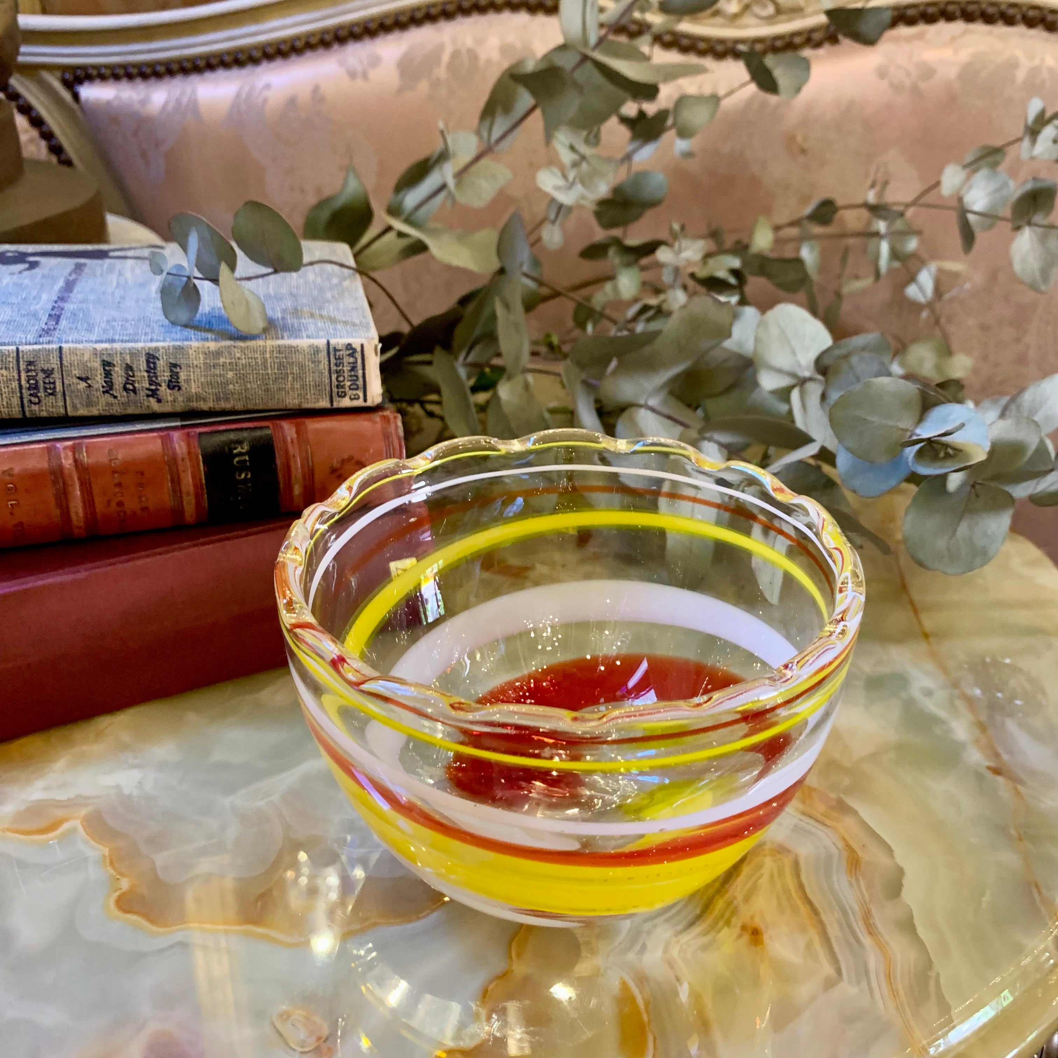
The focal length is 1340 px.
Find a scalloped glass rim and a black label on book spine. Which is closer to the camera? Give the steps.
Scalloped glass rim: at (550, 716), depth ≈ 28.2 cm
Black label on book spine: at (239, 474), depth ≈ 40.5 cm
Comparison: 28.2 < 40.5
Closer: scalloped glass rim
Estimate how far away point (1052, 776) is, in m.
0.37
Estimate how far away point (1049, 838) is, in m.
0.35
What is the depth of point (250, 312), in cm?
39.8
